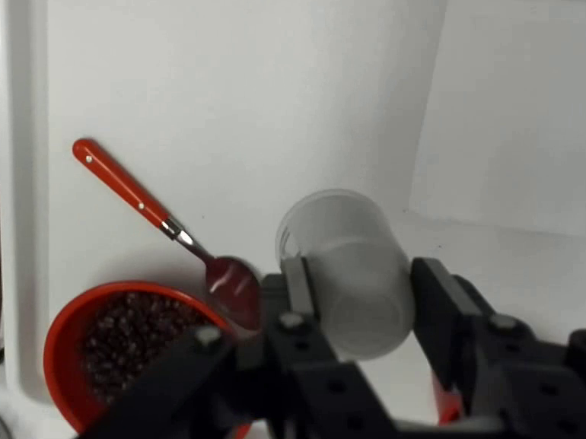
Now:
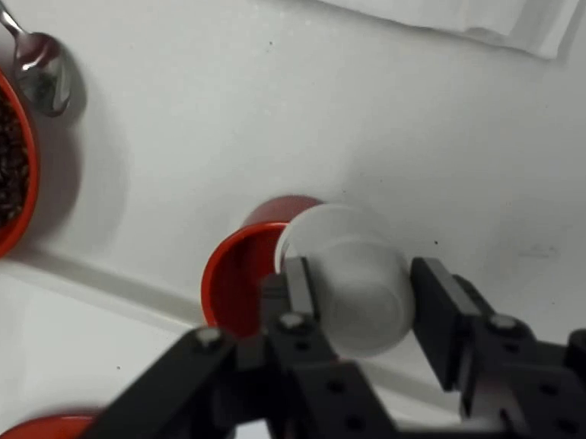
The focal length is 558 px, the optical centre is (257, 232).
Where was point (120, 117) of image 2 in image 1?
hidden
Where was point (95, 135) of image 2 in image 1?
hidden
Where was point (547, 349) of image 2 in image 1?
on the gripper
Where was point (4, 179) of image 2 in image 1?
hidden
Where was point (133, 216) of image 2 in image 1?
hidden
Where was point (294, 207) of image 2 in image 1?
hidden
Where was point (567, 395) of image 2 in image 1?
on the gripper
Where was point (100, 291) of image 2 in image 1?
out of view
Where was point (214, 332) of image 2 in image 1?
on the gripper
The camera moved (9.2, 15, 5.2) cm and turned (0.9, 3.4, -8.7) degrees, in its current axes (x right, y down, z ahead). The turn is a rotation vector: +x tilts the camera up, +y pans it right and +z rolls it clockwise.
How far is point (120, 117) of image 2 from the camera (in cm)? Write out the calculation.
In image 1: hidden, so can't triangulate
Estimated depth ≈ 37.5 cm
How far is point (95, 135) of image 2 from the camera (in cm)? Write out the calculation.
In image 1: hidden, so can't triangulate
Estimated depth ≈ 38.3 cm
